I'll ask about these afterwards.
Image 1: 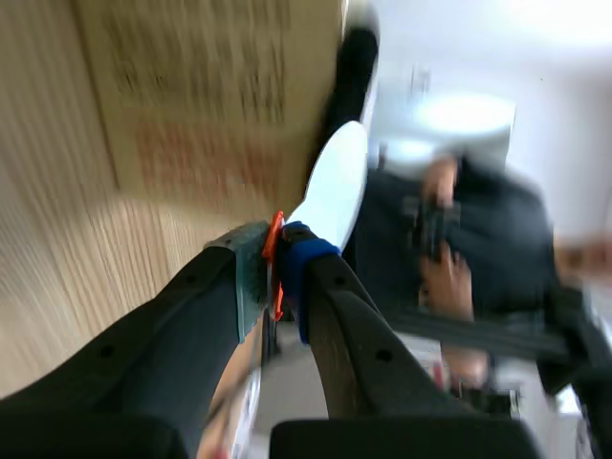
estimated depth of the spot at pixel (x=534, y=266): 37 inches
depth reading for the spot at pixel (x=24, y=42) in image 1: 5 inches
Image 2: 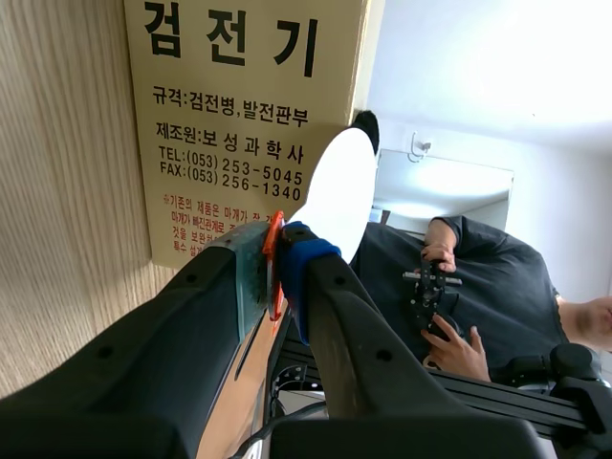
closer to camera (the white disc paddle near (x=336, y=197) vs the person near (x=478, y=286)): the white disc paddle
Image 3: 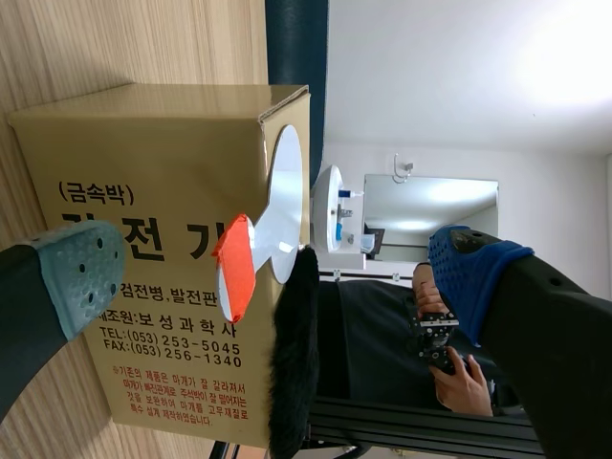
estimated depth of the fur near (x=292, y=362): 7 inches
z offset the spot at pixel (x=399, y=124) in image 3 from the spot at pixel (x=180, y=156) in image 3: 92 inches
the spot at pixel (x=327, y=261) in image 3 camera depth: 109 inches
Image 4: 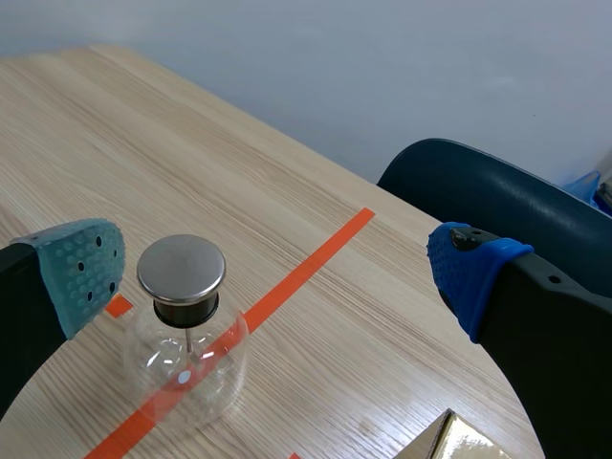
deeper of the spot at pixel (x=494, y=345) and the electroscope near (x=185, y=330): the electroscope near (x=185, y=330)
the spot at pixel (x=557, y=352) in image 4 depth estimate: 3 inches
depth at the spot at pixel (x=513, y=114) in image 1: 99 inches
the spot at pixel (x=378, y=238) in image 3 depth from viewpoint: 121 inches
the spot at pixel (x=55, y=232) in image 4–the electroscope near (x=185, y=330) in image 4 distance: 7 inches
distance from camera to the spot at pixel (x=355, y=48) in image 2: 6 inches
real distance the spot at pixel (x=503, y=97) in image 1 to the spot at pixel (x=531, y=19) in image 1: 27 inches
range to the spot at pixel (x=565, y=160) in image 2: 99 inches
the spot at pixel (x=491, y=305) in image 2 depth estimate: 39 inches
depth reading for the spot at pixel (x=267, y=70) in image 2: 6 inches
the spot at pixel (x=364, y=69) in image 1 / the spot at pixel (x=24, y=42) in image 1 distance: 5 inches
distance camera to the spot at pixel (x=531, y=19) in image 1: 74 inches
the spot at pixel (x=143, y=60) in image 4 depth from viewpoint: 29 inches
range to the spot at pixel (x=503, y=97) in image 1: 98 inches
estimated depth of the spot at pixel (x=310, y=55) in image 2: 6 inches
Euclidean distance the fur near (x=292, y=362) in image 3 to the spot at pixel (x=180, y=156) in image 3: 4 inches
